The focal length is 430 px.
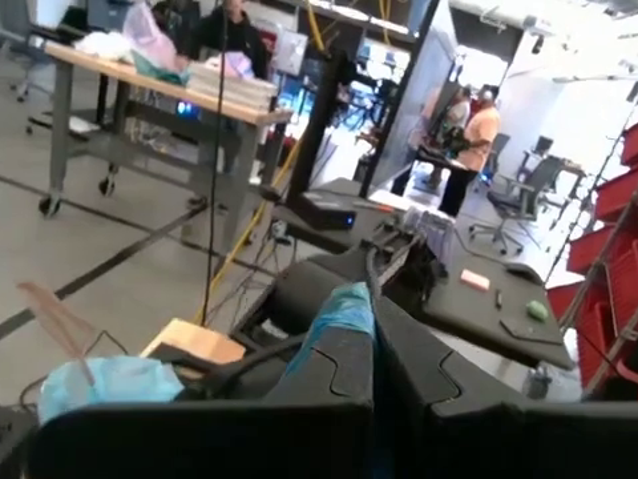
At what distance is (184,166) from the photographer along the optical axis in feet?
10.46

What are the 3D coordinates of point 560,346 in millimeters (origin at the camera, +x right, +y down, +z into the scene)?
(565, 251, 979)

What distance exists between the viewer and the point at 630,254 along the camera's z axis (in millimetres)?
1880

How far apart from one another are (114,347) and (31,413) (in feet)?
3.65

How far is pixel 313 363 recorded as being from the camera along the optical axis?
69 millimetres

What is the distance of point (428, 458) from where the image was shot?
6.1cm

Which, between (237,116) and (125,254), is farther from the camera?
(125,254)

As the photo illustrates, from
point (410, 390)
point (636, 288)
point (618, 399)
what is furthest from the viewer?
point (636, 288)

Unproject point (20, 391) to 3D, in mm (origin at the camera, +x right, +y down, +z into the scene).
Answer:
(-1089, 557, 1592)

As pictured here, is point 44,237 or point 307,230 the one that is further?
point 44,237

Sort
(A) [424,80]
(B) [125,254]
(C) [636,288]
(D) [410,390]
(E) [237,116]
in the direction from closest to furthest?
(D) [410,390]
(A) [424,80]
(C) [636,288]
(E) [237,116]
(B) [125,254]

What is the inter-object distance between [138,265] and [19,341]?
828mm

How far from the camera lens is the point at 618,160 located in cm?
226.5

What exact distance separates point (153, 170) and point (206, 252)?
692 mm

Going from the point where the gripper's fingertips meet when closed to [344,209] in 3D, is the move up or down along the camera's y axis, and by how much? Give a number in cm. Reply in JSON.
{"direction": "up", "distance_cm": 9.2}

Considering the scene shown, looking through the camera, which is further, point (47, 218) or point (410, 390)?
point (47, 218)

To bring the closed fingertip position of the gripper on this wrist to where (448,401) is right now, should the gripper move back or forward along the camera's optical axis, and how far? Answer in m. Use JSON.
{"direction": "back", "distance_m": 0.052}

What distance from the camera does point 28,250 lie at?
2411mm

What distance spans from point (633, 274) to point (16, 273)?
9.580 feet

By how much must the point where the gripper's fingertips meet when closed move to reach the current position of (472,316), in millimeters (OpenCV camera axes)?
(350, 161, 895)

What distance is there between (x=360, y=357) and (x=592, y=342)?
90.02 inches

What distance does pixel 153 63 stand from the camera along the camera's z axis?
8.124 feet

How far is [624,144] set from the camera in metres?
2.21

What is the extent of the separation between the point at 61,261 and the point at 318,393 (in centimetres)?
274.8

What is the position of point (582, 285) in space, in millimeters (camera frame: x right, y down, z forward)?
(1356, 236, 2146)

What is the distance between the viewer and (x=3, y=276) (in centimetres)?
215.2

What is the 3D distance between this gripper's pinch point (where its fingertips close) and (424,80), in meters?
0.99
